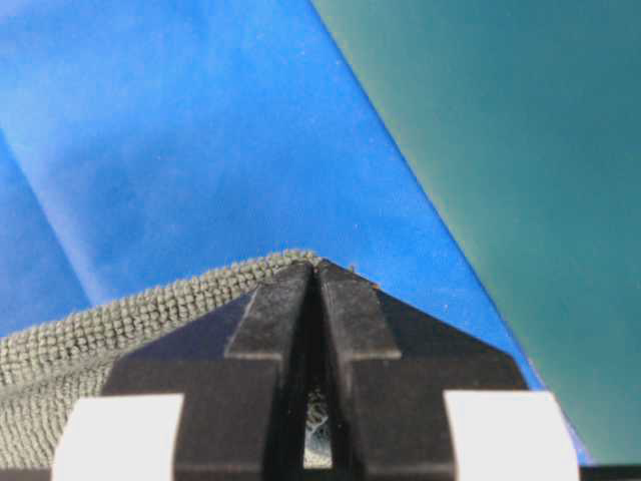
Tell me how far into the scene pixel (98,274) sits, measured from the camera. 27.8 centimeters from the camera.
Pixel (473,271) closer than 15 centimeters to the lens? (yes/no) no
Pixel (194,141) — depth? 29.8 centimeters from the camera.
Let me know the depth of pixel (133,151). About 29.5 centimeters from the camera.
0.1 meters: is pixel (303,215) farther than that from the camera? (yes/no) yes
